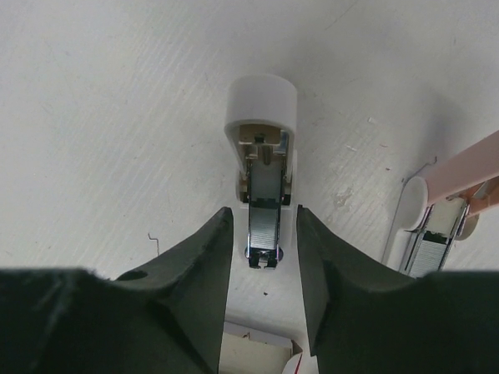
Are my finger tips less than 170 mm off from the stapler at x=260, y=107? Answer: Yes
